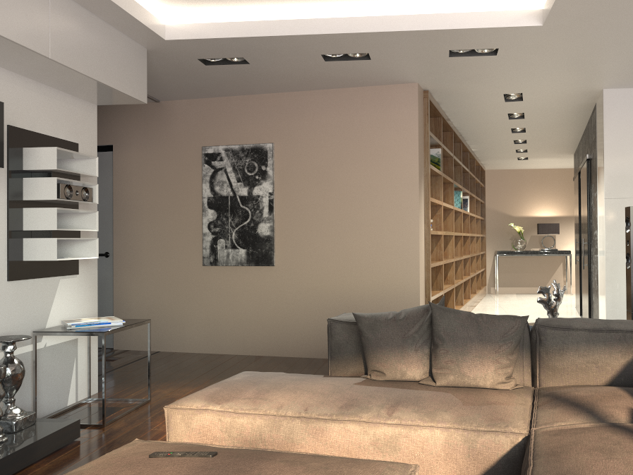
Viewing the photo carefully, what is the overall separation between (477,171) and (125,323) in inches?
320

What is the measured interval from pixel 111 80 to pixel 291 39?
1215mm

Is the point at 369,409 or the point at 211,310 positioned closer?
the point at 369,409

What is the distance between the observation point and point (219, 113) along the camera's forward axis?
6177 mm

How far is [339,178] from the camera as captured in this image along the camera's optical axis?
574 cm

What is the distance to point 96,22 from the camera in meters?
4.00

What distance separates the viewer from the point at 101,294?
6.69 meters

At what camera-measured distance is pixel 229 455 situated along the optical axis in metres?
1.99

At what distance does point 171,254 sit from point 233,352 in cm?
116

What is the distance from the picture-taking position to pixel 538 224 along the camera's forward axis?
11711 millimetres

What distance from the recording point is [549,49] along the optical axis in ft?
14.5

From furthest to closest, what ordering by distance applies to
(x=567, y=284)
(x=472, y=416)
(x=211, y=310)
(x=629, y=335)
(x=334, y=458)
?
(x=567, y=284)
(x=211, y=310)
(x=629, y=335)
(x=472, y=416)
(x=334, y=458)

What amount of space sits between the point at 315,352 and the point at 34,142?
9.81 feet

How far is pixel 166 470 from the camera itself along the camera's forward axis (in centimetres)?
184

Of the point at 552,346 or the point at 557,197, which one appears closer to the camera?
the point at 552,346

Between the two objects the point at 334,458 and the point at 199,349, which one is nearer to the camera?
the point at 334,458

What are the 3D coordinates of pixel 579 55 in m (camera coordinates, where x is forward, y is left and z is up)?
(4.57, -2.01, 1.40)

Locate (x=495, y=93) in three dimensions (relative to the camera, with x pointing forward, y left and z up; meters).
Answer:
(5.83, -1.72, 1.39)

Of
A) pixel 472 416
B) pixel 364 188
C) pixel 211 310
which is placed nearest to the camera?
pixel 472 416

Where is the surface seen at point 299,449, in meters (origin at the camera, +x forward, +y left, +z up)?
(2.53, 0.07, -0.85)

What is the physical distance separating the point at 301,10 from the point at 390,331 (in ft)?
8.10

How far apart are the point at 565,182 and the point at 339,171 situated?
7817 millimetres

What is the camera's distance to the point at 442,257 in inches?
261
